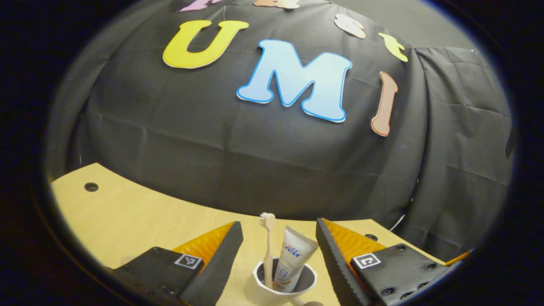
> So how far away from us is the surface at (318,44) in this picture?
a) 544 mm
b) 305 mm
a) 544 mm
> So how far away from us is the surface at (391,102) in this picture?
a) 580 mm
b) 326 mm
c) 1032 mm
a) 580 mm
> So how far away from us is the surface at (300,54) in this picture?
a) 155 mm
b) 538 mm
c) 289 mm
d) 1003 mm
b) 538 mm
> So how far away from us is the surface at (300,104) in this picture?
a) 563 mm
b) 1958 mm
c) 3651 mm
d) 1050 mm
a) 563 mm
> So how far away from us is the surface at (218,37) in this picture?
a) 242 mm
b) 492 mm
b) 492 mm
